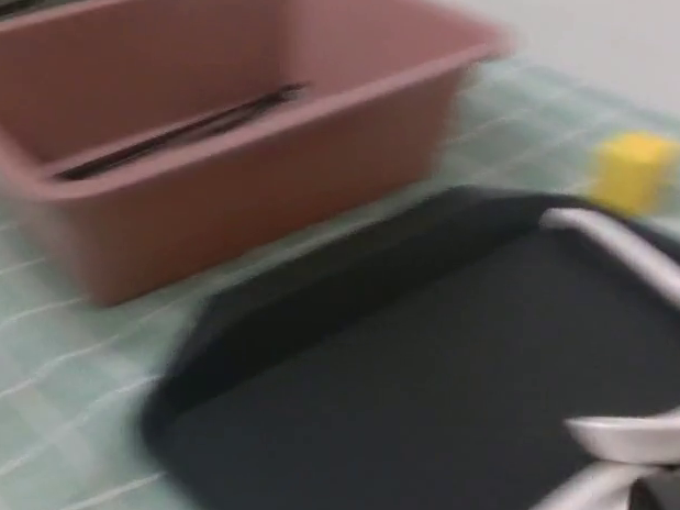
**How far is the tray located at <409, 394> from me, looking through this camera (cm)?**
43 centimetres

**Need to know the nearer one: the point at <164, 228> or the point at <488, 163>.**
The point at <164, 228>

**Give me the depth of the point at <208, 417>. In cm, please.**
42 centimetres

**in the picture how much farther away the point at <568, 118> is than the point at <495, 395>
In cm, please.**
23 centimetres

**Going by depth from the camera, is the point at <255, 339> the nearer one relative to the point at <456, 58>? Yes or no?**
Yes

